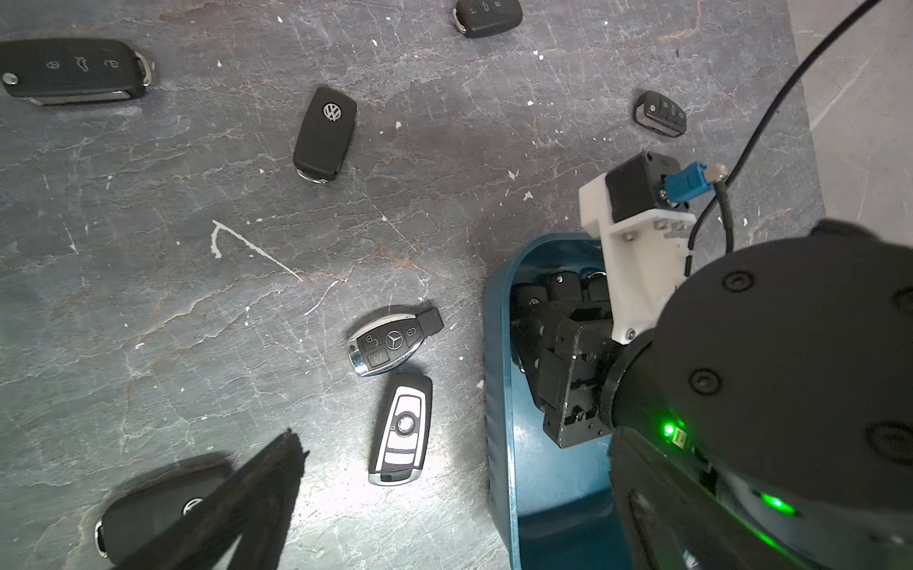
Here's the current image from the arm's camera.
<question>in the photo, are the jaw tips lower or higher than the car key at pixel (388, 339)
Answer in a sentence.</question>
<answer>In the photo, the jaw tips appear lower than the car key at pixel (388, 339).</answer>
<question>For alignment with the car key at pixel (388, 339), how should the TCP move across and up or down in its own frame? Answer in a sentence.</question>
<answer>The gripper should go 5.0 cm left and 6.0 cm down.</answer>
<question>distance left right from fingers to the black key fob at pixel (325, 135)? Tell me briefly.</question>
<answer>Just about 9.7 cm left.</answer>
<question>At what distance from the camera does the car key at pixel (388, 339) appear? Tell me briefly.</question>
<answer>23.7 cm from the camera.</answer>
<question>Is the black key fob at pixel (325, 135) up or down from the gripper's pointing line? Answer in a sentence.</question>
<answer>Shift up.</answer>
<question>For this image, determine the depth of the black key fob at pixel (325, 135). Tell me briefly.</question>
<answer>23.8 cm or so.</answer>
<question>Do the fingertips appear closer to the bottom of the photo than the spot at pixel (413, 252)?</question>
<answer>Yes.</answer>
